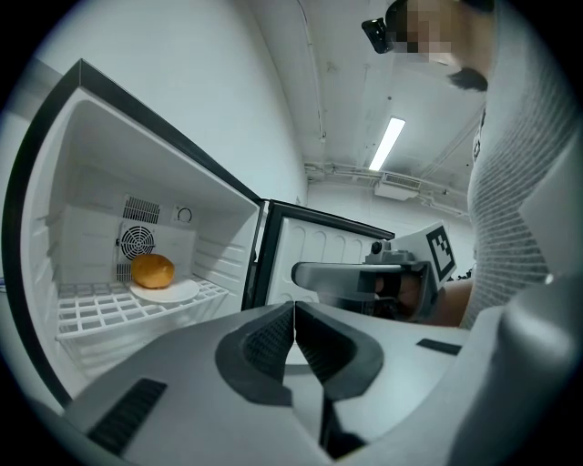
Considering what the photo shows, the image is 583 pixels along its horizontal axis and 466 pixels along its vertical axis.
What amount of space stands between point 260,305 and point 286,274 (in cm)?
10.4

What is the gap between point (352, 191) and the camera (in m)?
3.535

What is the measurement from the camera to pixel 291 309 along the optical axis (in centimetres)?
9.6

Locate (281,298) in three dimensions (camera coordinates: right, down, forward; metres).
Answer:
(-0.029, 0.170, 0.336)

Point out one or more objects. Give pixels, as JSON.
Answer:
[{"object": "white wire shelf", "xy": [91, 309]}, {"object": "golden bun", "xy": [152, 270]}, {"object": "white plate", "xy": [168, 291]}]

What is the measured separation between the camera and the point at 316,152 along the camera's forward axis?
2.644 m

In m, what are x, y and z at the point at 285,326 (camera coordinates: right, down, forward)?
(-0.005, 0.068, 0.089)

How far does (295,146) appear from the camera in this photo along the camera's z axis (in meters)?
2.357

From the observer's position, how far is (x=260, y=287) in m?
0.324

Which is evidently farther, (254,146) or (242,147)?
(254,146)

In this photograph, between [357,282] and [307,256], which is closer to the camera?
[357,282]

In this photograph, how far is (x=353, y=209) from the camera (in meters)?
3.476

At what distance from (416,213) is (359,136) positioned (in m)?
2.741

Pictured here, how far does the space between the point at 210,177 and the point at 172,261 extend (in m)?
0.300

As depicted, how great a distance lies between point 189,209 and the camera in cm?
35.5

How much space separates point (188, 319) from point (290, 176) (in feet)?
7.915

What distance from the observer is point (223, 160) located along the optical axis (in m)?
0.910

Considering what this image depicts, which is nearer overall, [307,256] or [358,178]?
[307,256]
